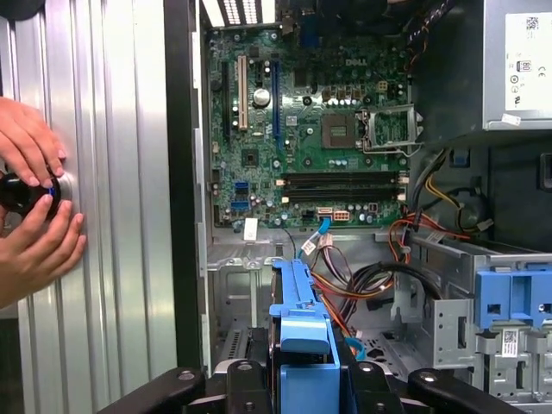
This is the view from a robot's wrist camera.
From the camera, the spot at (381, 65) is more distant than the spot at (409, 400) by 31.1cm.
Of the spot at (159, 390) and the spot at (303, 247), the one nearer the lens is the spot at (159, 390).
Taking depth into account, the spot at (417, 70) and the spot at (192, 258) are 34.2cm apart.
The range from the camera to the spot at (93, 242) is 44.8cm.
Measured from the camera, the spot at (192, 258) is 27.4cm away.
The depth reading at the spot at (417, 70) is 40.8cm.
